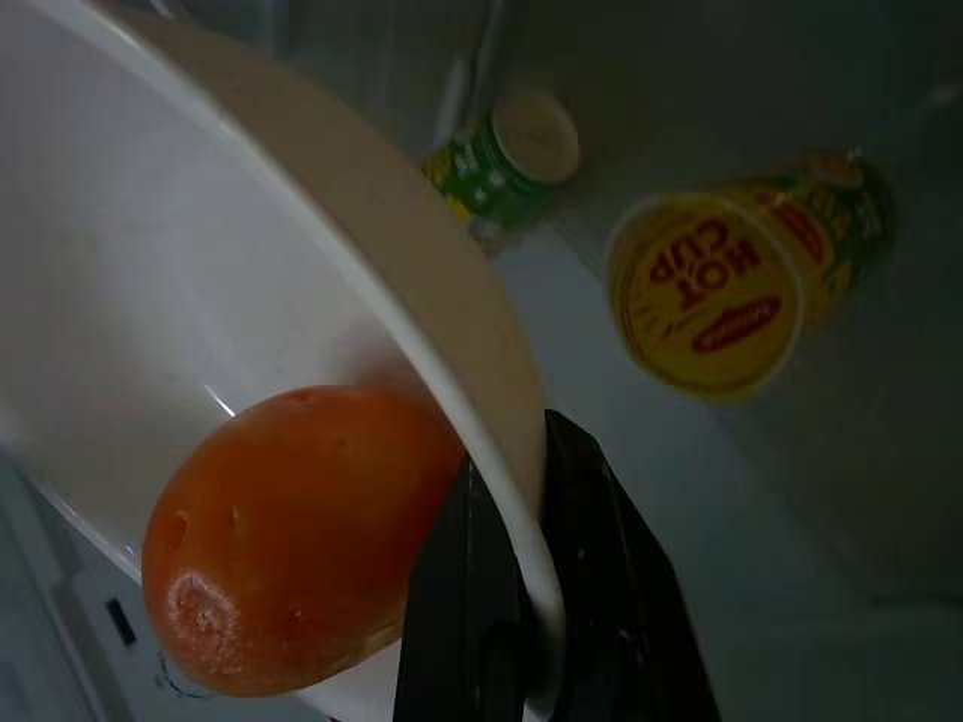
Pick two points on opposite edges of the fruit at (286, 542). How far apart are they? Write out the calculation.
Real span: about 5.4 cm
Endpoints: (234, 693), (341, 387)
Span in pixels = sqrt((341 - 234)^2 + (693 - 387)^2) = 324 px
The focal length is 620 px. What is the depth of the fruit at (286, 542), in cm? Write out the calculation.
Depth = focal length * real span / span in pixels = 620 * 5.4 / 324 = 10.3 cm
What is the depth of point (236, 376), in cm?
16.7
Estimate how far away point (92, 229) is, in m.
0.14
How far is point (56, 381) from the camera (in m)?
0.17
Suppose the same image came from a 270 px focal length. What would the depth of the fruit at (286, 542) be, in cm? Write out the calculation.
Depth = focal length * real span / span in pixels = 270 * 5.4 / 324 = 4.5 cm
